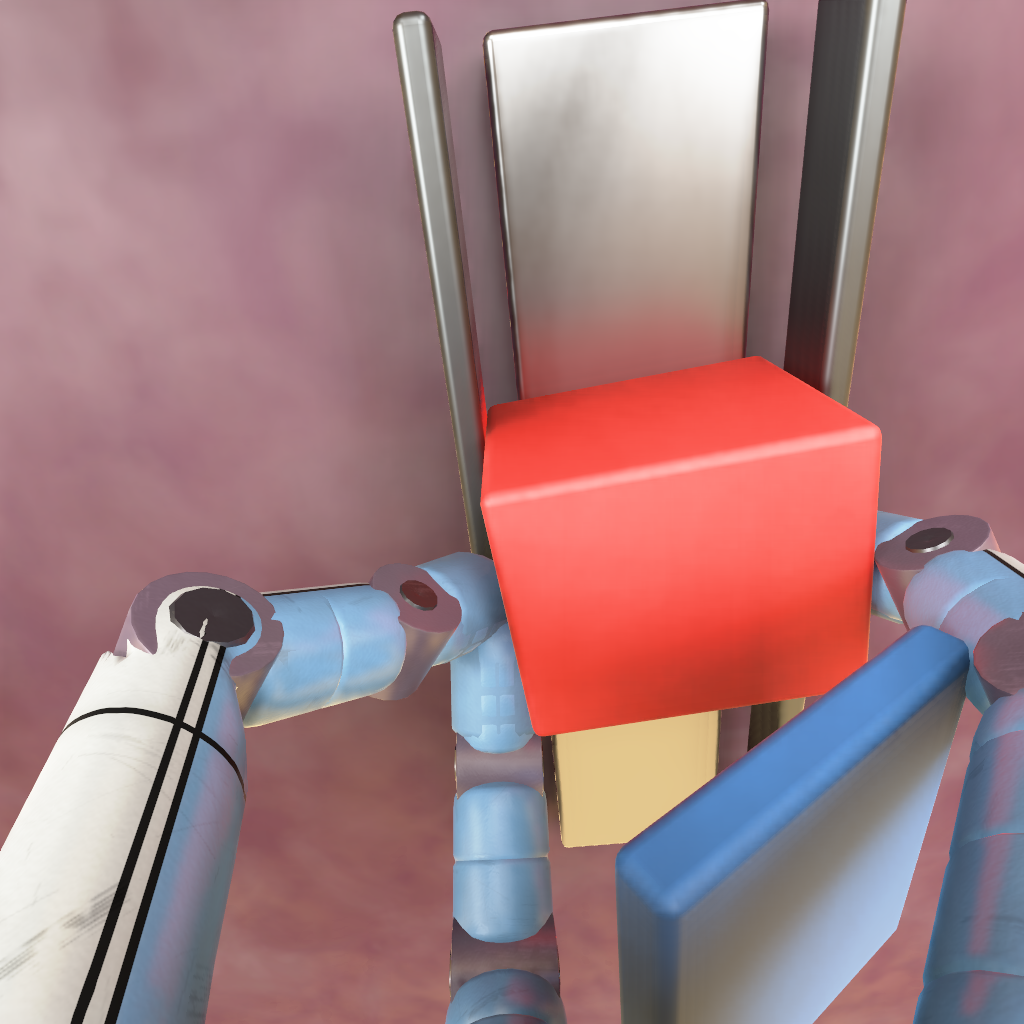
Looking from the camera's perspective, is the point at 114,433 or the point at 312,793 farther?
the point at 312,793

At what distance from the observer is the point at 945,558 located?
3.66 inches

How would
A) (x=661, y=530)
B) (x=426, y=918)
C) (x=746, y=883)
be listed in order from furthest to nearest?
(x=426, y=918) > (x=661, y=530) > (x=746, y=883)

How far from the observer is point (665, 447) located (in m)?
0.100

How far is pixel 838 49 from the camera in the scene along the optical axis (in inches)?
4.07

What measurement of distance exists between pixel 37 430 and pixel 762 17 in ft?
0.589

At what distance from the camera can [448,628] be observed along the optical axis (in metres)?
0.101

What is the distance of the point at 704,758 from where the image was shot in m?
0.193

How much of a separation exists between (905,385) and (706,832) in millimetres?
138

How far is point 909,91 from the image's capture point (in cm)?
12.9

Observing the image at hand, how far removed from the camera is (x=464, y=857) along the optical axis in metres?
0.114

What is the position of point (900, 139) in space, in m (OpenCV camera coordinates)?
(0.080, -0.077, 0.133)

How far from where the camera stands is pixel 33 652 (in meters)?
0.190

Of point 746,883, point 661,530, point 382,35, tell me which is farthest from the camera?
point 382,35

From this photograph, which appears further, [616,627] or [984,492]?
[984,492]

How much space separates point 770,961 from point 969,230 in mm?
150

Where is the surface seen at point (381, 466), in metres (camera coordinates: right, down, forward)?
(-0.033, -0.012, 0.165)

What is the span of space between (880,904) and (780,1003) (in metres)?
0.023

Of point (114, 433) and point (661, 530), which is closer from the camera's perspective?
point (661, 530)

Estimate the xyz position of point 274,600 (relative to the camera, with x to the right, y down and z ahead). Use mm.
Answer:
(-32, 12, 86)

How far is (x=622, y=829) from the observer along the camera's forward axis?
207mm

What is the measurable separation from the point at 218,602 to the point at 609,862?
21.3 cm

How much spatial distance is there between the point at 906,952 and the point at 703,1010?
28.3cm
